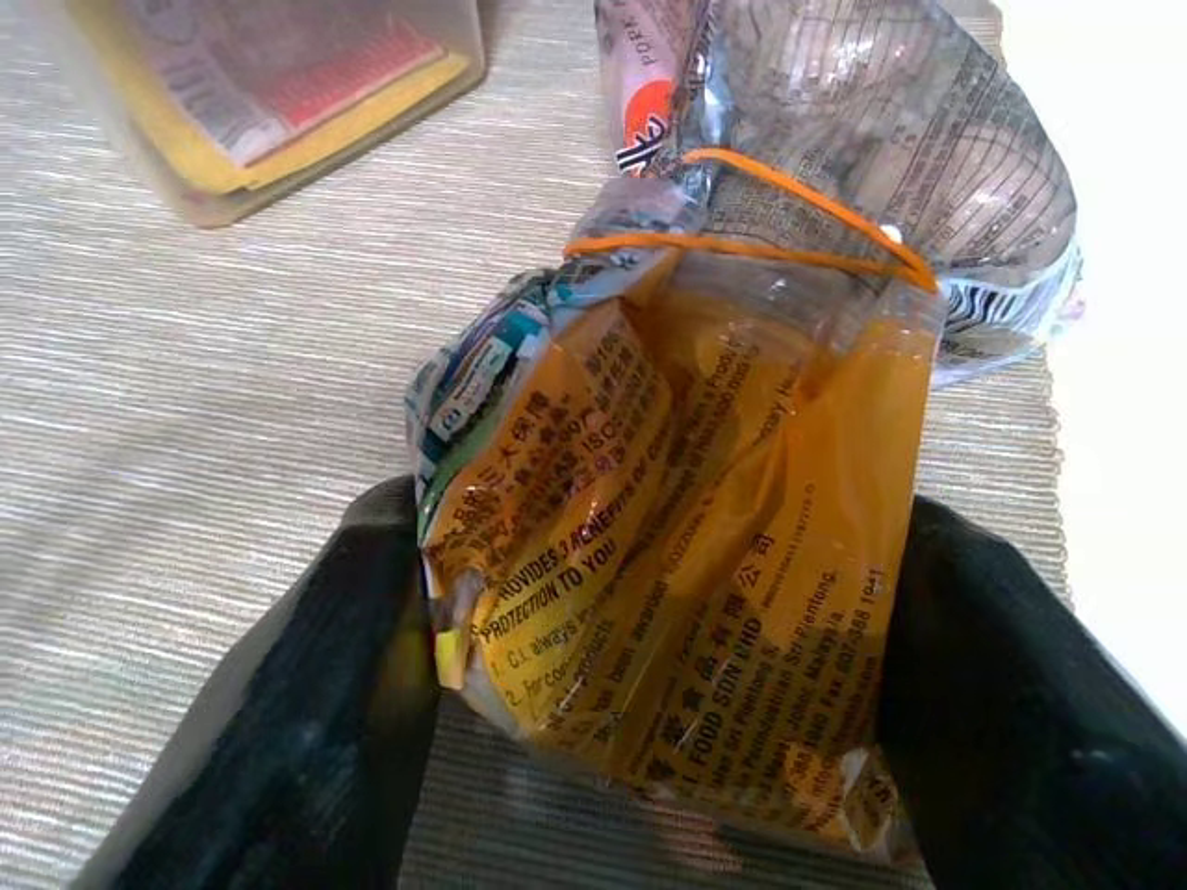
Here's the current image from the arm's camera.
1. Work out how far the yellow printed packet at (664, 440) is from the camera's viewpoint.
3.4 inches
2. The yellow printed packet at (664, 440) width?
2.0 inches
